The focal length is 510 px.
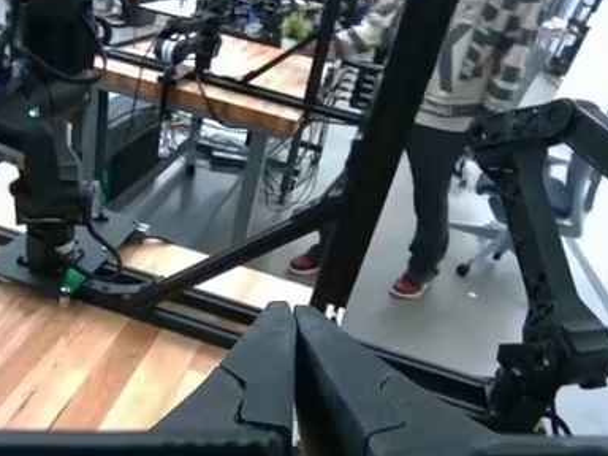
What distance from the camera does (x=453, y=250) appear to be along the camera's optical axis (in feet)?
9.885

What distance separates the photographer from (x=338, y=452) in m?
0.071

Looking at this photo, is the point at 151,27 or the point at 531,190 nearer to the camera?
the point at 531,190

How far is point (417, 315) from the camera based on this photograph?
235.4 cm

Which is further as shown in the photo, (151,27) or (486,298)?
(486,298)

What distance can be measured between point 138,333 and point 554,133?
0.533 meters

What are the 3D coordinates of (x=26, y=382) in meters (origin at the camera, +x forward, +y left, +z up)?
(0.509, 0.295, -0.164)

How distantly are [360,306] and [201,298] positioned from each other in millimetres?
1686

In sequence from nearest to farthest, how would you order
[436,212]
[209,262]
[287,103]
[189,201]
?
[209,262]
[287,103]
[436,212]
[189,201]

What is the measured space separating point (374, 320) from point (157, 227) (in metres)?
1.034

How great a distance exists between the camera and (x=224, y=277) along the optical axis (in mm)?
767

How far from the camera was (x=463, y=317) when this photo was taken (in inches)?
95.90

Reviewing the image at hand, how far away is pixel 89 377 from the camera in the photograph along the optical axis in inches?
21.17

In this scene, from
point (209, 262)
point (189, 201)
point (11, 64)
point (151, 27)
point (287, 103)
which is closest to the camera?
point (11, 64)

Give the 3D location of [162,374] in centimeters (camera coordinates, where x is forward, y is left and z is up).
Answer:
(57.2, 16.4, -16.9)

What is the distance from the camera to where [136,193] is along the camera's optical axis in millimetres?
2391

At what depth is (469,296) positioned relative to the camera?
2614mm

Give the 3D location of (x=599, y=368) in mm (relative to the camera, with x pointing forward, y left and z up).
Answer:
(565, -308, -148)

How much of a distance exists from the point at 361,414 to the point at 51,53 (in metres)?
0.411

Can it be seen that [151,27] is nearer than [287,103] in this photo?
No

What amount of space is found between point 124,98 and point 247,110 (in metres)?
0.606

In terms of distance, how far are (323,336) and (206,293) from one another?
624 millimetres

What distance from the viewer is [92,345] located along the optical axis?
57.9 cm
